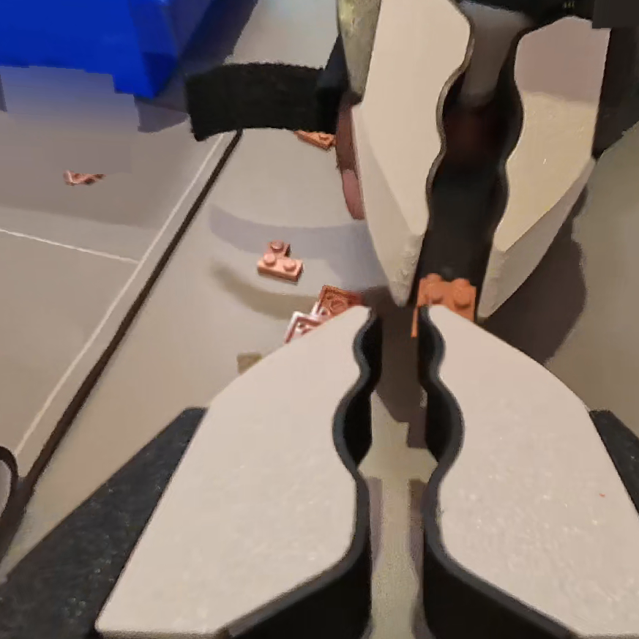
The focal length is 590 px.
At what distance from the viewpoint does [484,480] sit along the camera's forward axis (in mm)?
77

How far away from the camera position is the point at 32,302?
0.226m

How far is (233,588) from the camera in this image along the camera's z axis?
67 millimetres

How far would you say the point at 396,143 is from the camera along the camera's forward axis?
6.43 inches

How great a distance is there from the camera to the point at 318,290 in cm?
23.3

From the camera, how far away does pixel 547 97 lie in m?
0.164
